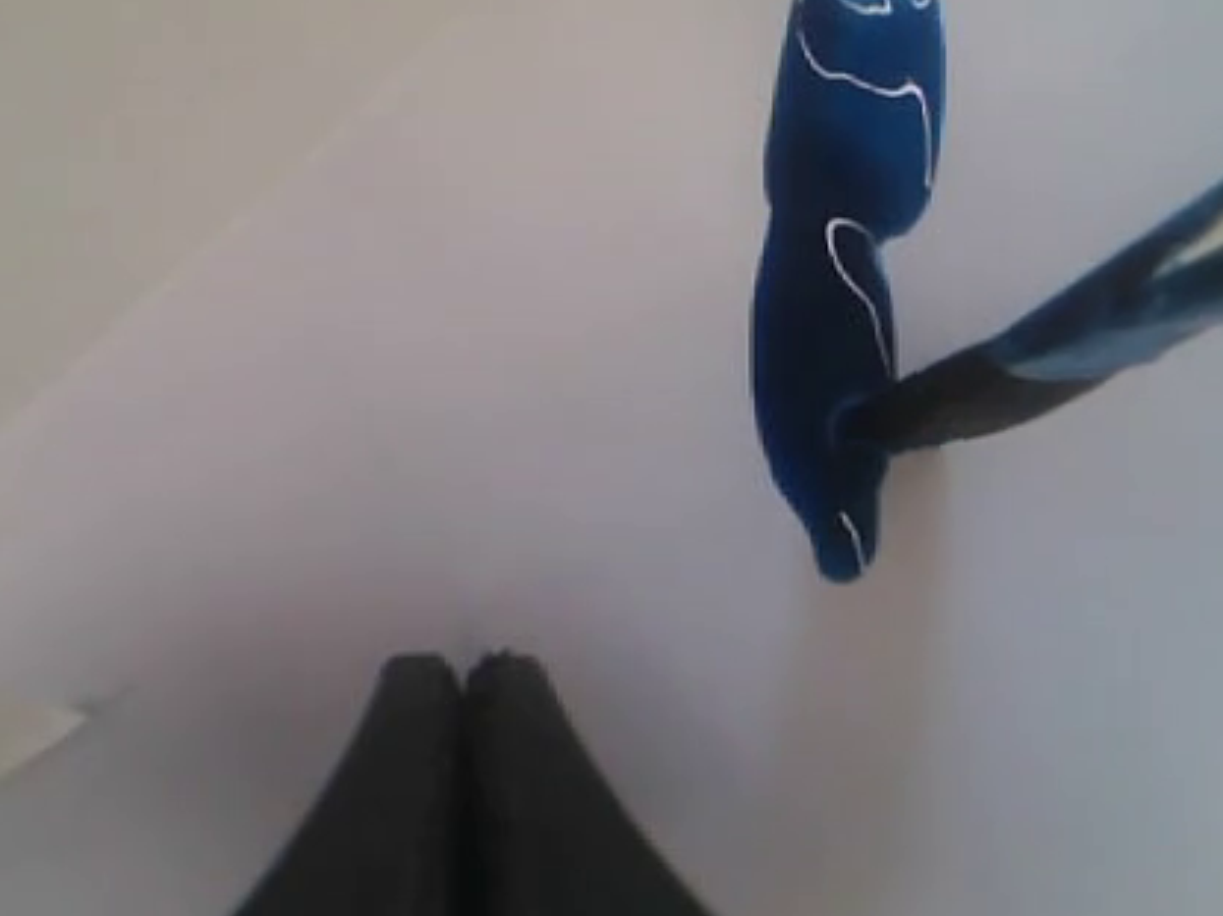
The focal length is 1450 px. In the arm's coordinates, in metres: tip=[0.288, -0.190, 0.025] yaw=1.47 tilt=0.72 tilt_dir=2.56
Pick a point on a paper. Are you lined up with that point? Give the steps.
Paper: at (475, 301)
Spot straight below the gripper: (398, 766)
Error right in the image ~ 0.008 m
Error up in the image ~ 0.046 m
Image right, in the arm's axes = (cos(yaw), sin(yaw)) = (cos(1.47), sin(1.47)) = (0.101, 0.995)
Image up, in the arm's axes = (-sin(yaw), cos(yaw)) = (-0.995, 0.101)
Move = error right * image right + error up * image up = 0.008 * (0.101, 0.995) + 0.046 * (-0.995, 0.101) = (-0.045, 0.013) m
New position = tip + move = (0.288, -0.190) + (-0.045, 0.013) = (0.243, -0.177) m
Distance to move = sqrt((-0.045)**2 + 0.013**2) = 0.047 m
Lined up (within 0.02 m)? 0.047 >= 0.02, so no
